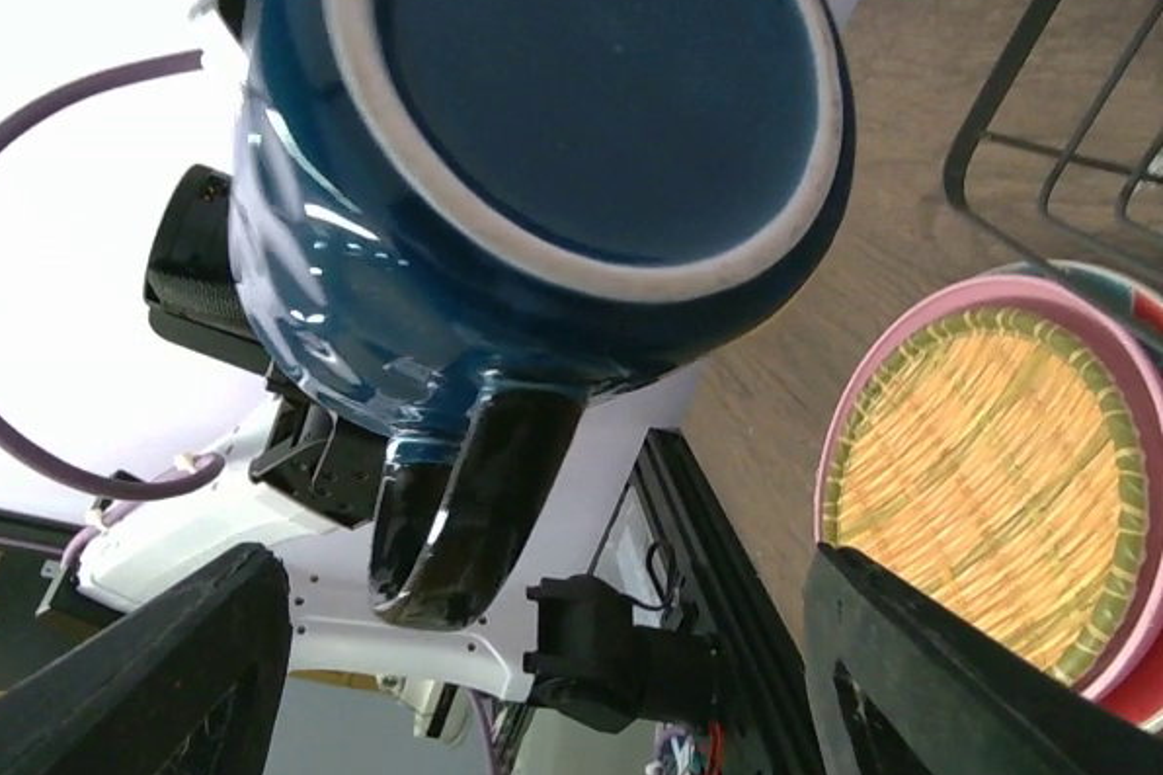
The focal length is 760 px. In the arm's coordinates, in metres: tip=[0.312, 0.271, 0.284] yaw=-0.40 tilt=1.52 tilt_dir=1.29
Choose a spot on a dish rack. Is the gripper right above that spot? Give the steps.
Dish rack: at (1130, 241)
Going straight down, the gripper lands: right of the image
Gap right in the image ~ 0.024 m, after correcting for the viewing angle (in raw pixels, the point is left of the landing spot)
Gap up in the image ~ 0.237 m
Image right, in the arm's axes = (cos(yaw), sin(yaw)) = (cos(-0.40), sin(-0.40)) = (0.921, -0.389)
Image up, in the arm's axes = (-sin(yaw), cos(yaw)) = (0.389, 0.921)
Move = gap right * image right + gap up * image up = 0.024 * (0.921, -0.389) + 0.237 * (0.389, 0.921) = (0.114, 0.209) m
Target = tip + move = (0.312, 0.271) + (0.114, 0.209) = (0.426, 0.480) m
Distance to move = sqrt(0.114**2 + 0.209**2) = 0.238 m
Lined up (within 0.02 m)? 0.238 >= 0.02, so no
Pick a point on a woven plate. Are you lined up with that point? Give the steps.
Woven plate: at (988, 469)
Going straight down, the gripper lands: right of the image
Gap right in the image ~ -0.080 m
Gap up in the image ~ 0.188 m
Image right, in the arm's axes = (cos(yaw), sin(yaw)) = (cos(-0.40), sin(-0.40)) = (0.921, -0.389)
Image up, in the arm's axes = (-sin(yaw), cos(yaw)) = (0.389, 0.921)
Move = gap right * image right + gap up * image up = -0.080 * (0.921, -0.389) + 0.188 * (0.389, 0.921) = (-0.001, 0.204) m
Target = tip + move = (0.312, 0.271) + (-0.001, 0.204) = (0.311, 0.475) m
Distance to move = sqrt((-0.001)**2 + 0.204**2) = 0.204 m
Lined up (within 0.02 m)? 0.204 >= 0.02, so no
